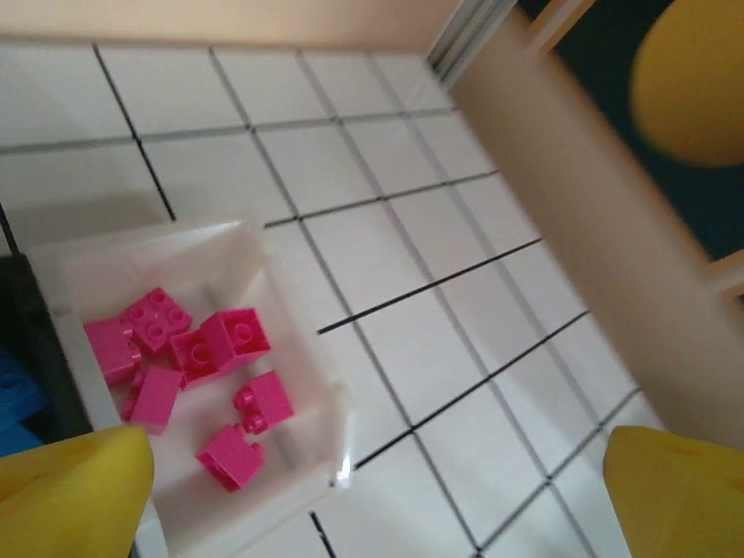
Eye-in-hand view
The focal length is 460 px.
Which way is the white tray at pixel (x=305, y=350) from the fingertips, left or right, and how far (centimetres)? A rough figure will do. Don't use digits.
four centimetres left
How far past the fingertips, in the pointing direction, is the white tray at pixel (x=305, y=350) (centimetres)? A rough figure will do. Don't use digits.
fifteen centimetres
